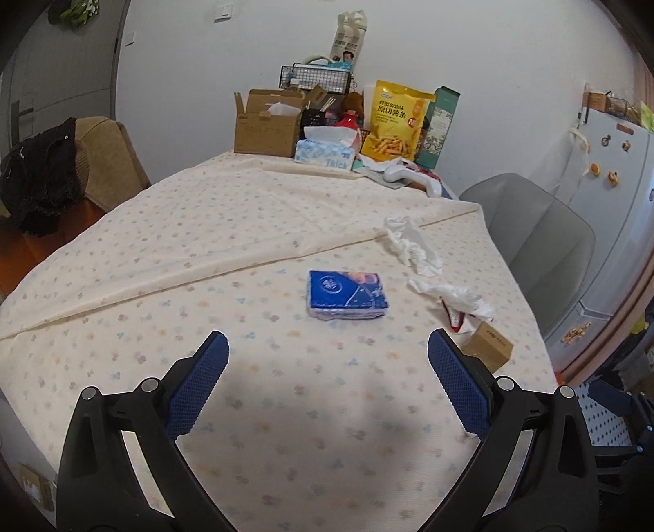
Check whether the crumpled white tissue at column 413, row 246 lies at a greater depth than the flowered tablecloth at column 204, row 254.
yes
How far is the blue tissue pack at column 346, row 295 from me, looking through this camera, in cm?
roughly 23.2 cm
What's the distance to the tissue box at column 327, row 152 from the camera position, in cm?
roughly 56.0 cm
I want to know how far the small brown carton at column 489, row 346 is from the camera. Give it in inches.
roughly 7.7 in
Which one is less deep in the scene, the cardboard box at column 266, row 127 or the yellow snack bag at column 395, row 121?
the cardboard box
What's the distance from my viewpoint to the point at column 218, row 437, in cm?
roughly 12.8 cm
